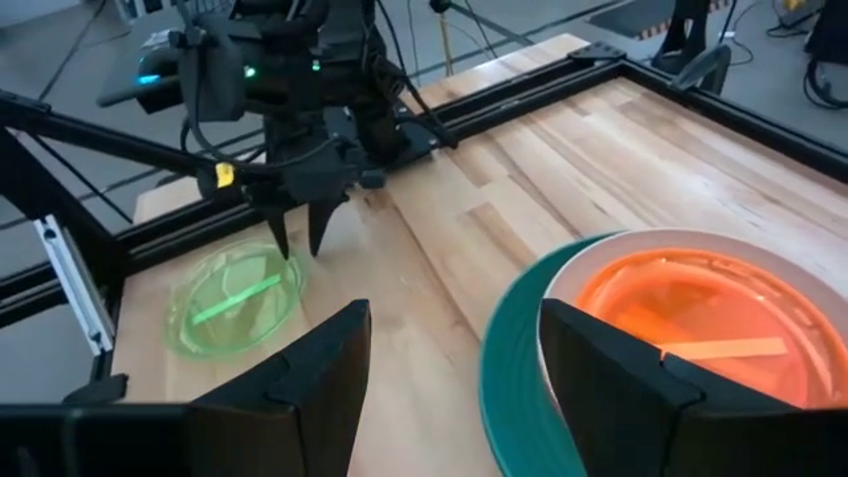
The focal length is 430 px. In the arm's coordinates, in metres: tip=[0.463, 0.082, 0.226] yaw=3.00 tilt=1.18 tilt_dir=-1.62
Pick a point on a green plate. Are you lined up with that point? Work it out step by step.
Green plate: pixel (236, 302)
Where the gripper would land, going straight down: below the image
Error right in the image ≈ -0.262 m
Error up in the image ≈ 0.216 m
Image right, in the arm's axes = (cos(yaw), sin(yaw)) = (cos(3.00), sin(3.00)) = (-0.990, 0.141)
Image up, in the arm's axes = (-sin(yaw), cos(yaw)) = (-0.141, -0.990)
Move = error right * image right + error up * image up = -0.262 * (-0.990, 0.141) + 0.216 * (-0.141, -0.990) = (0.229, -0.251) m
Goal = tip + move = (0.463, 0.082) + (0.229, -0.251) = (0.692, -0.169) m
Distance to move = sqrt(0.229^2 + (-0.251)^2) = 0.340 m
Lined up (within 0.02 m)? 0.340 >= 0.02, so no
